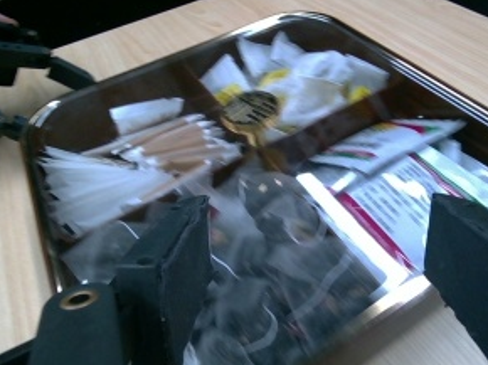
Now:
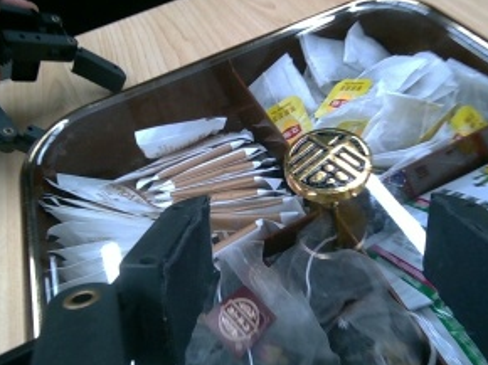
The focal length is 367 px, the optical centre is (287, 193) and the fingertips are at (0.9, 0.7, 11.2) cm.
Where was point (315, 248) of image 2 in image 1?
[248, 173]
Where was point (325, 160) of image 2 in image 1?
[250, 110]
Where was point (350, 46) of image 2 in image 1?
[276, 47]
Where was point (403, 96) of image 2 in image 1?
[311, 78]
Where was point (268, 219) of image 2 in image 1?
[214, 159]
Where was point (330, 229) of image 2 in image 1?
[260, 163]
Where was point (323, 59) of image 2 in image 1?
[256, 57]
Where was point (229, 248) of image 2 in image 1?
[186, 178]
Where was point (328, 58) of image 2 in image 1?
[260, 56]
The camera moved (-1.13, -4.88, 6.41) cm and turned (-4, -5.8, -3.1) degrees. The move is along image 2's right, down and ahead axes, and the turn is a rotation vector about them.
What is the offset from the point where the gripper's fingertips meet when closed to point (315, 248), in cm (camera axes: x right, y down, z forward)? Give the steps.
In image 1: (248, 173)
Lens distortion: small
Corrected for the turn = (248, 173) rotated by (4, 5.8, 3.1) degrees = (287, 146)
Parallax in y = 146 − 248 = -102 px
Pixels from centre = 146 − 193 = -47 px
Depth = (focal length × move down − pixels from centre × move ahead) ÷ parallax = (367 × (-4.88) − (-47) × 6.41) ÷ (-102) = (-1790.96 − (-301.27)) ÷ (-102) = -1489.69 ÷ (-102) = 14.6 cm
Right of the camera = (x − centre x) × depth ÷ focal length = (315 − 287) × 14.6 ÷ 367 = 1.1 cm
Down from the camera = (y − centre y) × depth ÷ focal length = (248 − 193) × 14.6 ÷ 367 = 2.2 cm
Offset = (right, down, depth) − fingertips = (1.1, 2.2, 14.6) − (0.9, 0.7, 11.2) = (0.2, 1.5, 3.4) cm
Would the fingertips close on that exact spot? no
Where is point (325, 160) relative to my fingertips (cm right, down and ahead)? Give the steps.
In image 1: (250, 110)
Lens distortion: small
Corrected for the turn = (250, 110) rotated by (4, 5.8, 3.1) degrees = (292, 82)
Parallax in y = 82 − 160 = -78 px
Pixels from centre = 82 − 193 = -111 px
Depth = (focal length × move down − pixels from centre × move ahead) ÷ parallax = (367 × (-4.88) − (-111) × 6.41) ÷ (-78) = (-1790.96 − (-711.51)) ÷ (-78) = -1079.45 ÷ (-78) = 13.8 cm
Right of the camera = (x − centre x) × depth ÷ focal length = (325 − 287) × 13.8 ÷ 367 = 1.4 cm
Down from the camera = (y − centre y) × depth ÷ focal length = (160 − 193) × 13.8 ÷ 367 = -1.2 cm
Offset = (right, down, depth) − fingertips = (1.4, -1.2, 13.8) − (0.9, 0.7, 11.2) = (0.5, -1.9, 2.6) cm
Would the fingertips close on that exact spot? no
